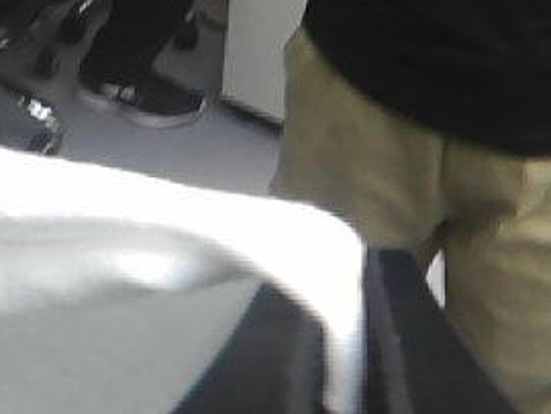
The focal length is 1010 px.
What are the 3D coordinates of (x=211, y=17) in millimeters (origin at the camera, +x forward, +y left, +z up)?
(2306, 151, 437)

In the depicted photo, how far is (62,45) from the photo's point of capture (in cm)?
222.7

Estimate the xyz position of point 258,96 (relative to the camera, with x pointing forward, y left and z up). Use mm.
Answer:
(2054, 36, 224)

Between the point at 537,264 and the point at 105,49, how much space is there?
140.9 centimetres

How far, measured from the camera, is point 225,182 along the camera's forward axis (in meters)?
1.97

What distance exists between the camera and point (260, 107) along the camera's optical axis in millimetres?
2067

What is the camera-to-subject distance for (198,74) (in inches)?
86.83

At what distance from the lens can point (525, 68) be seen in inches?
28.31

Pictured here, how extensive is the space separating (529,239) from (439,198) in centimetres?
8.5

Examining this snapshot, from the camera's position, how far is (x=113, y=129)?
205.6cm

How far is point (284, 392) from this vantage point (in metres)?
0.09

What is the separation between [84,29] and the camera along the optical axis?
219.5 centimetres

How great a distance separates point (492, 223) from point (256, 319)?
755 mm

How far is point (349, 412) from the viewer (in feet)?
0.34

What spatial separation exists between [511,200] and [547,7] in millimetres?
179

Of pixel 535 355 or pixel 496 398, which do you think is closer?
pixel 496 398

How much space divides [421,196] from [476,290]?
0.309 ft

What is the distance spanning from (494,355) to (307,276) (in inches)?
32.59

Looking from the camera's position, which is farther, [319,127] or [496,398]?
[319,127]

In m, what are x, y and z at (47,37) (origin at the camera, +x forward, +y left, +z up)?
(2.208, 0.498, 0.370)
